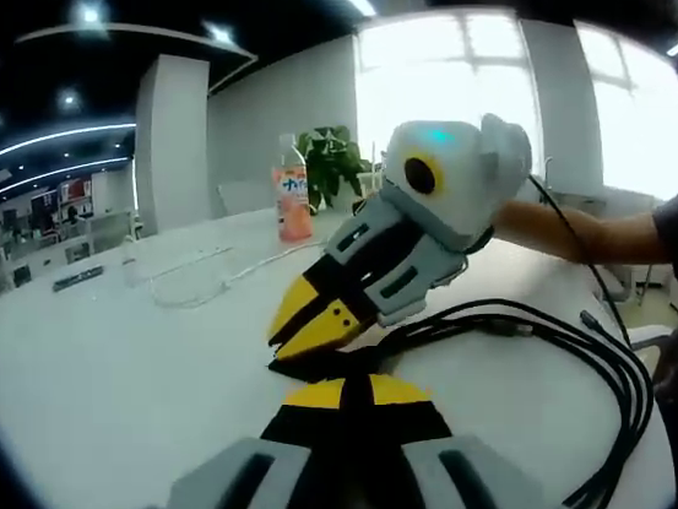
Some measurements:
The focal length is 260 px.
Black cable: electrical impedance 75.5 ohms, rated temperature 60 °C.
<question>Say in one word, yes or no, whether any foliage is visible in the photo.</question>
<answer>Yes</answer>
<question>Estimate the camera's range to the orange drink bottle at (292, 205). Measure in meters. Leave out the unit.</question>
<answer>0.45</answer>
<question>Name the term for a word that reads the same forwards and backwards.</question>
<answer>A palindrome</answer>
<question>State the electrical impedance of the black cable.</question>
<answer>The black cable's electrical impedance is 75.5 ohms.</answer>
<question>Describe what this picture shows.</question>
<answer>A hand-held grey gripper with yellow and black fingertips is held over a white table with cables, a drink bottle and a leafy plant, in a bright indoor room with large windows.</answer>
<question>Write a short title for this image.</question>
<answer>Grippers above a white table</answer>
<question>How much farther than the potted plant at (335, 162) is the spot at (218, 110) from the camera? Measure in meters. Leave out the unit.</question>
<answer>2.41</answer>
